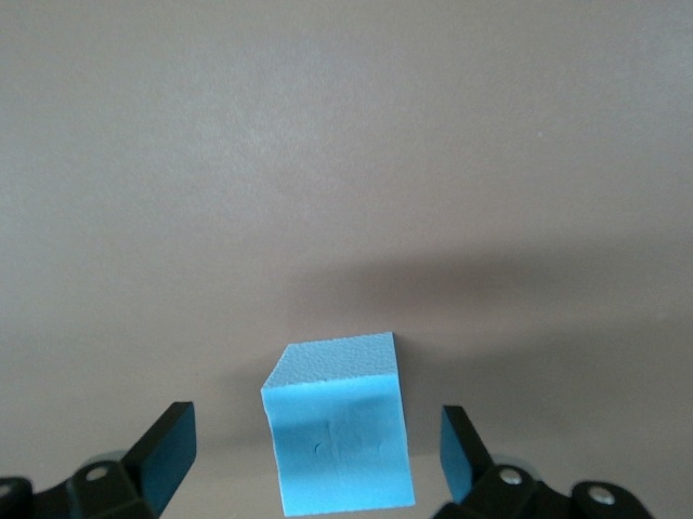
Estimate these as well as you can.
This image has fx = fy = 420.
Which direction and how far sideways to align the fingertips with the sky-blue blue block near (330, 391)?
0.3 centimeters to the right
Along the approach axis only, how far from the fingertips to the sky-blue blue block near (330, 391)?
0.5 centimeters
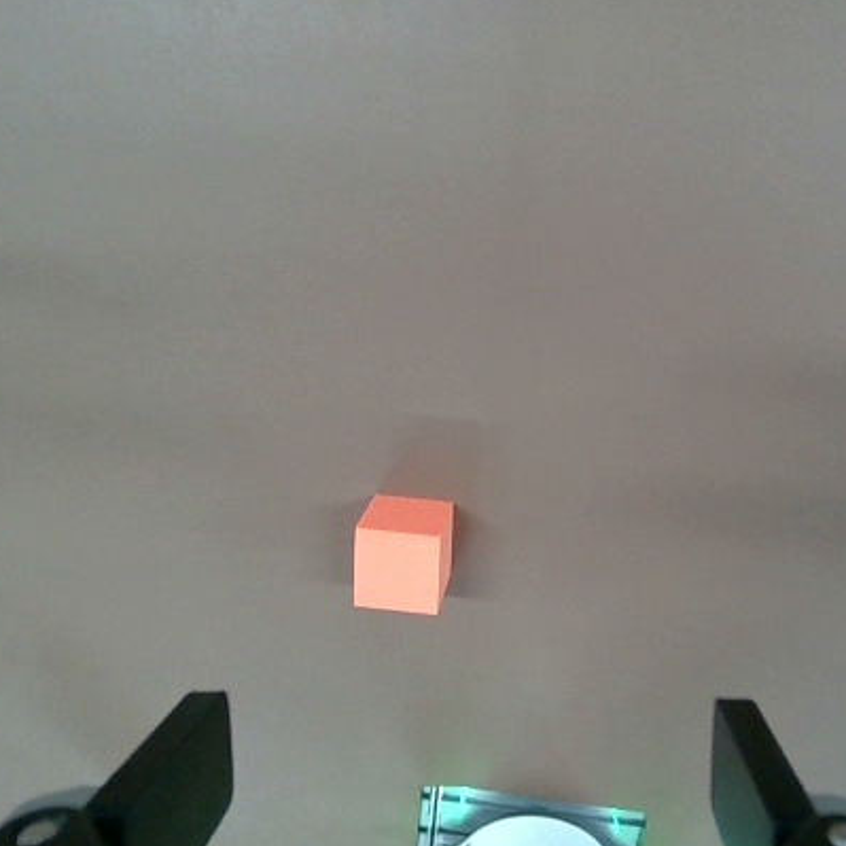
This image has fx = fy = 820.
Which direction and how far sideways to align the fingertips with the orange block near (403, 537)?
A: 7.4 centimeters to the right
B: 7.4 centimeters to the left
B
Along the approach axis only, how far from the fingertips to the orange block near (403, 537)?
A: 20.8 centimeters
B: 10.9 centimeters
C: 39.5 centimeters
C
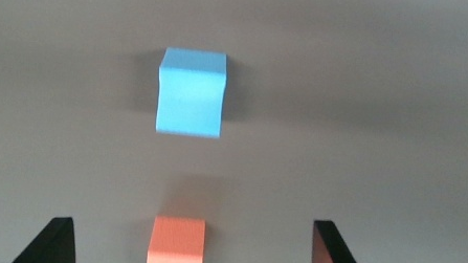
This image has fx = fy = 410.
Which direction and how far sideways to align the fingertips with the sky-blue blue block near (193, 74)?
1.5 centimeters to the left
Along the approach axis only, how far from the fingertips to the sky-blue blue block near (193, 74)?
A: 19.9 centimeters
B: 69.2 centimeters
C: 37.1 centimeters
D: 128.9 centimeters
A
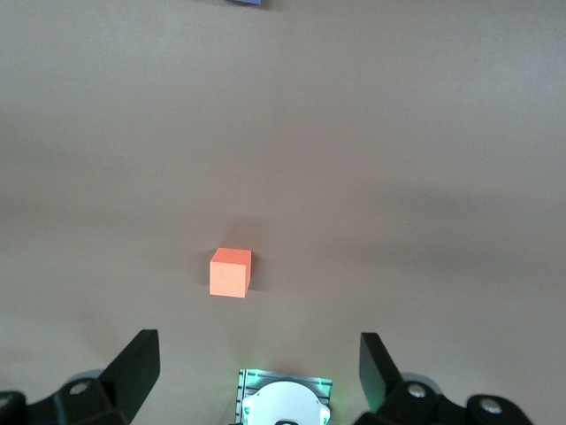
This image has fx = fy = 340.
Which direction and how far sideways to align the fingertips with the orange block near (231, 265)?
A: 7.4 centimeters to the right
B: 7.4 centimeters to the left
B
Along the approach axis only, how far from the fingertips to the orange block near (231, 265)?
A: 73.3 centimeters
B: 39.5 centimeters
B
